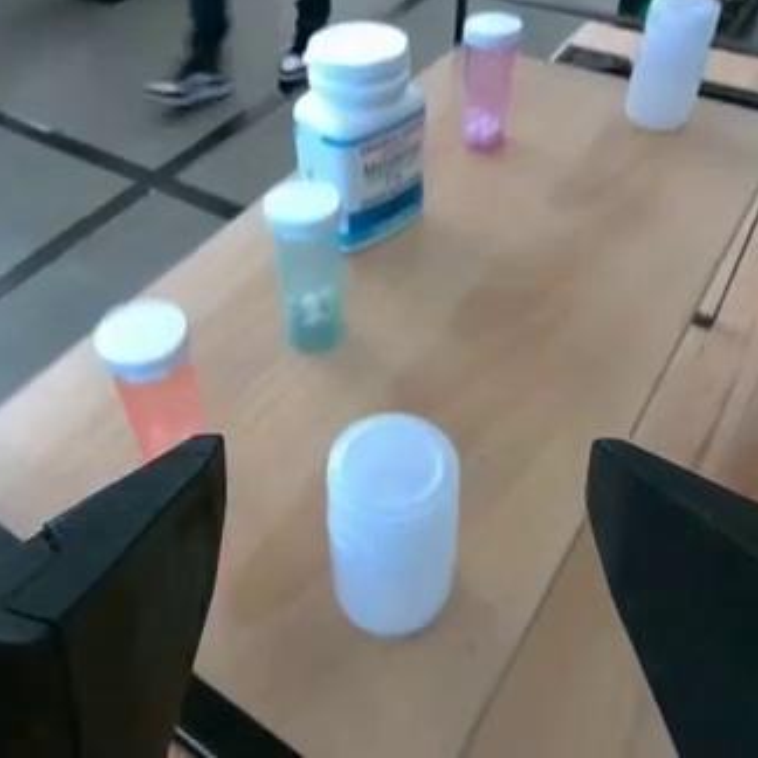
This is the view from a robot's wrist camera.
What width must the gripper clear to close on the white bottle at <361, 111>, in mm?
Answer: 52
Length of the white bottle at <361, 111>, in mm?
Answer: 91
